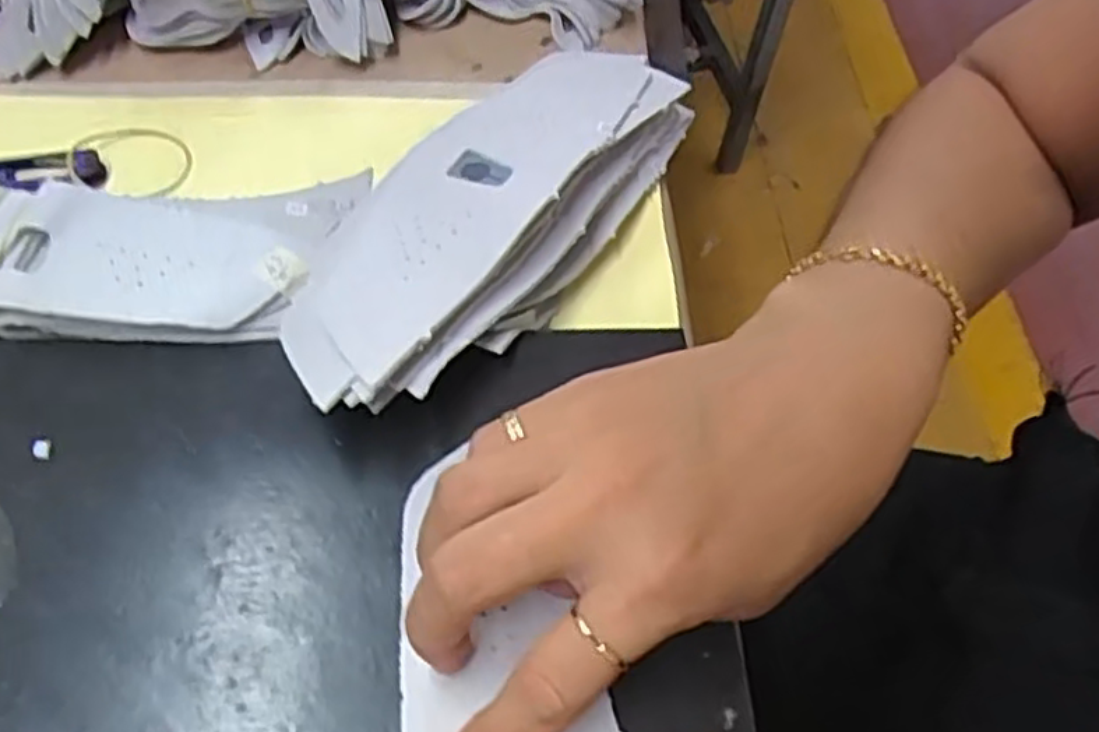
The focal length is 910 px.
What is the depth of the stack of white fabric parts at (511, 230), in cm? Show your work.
Edges: (312, 403), (649, 65)
Actual span ~ 18.6 cm
Apparent span = sqrt((649 - 312)**2 + (403 - 65)**2) = 477 px
Distance from the camera = focal length * actual span / apparent span = 910 * 18.6 / 477 = 35.5 cm
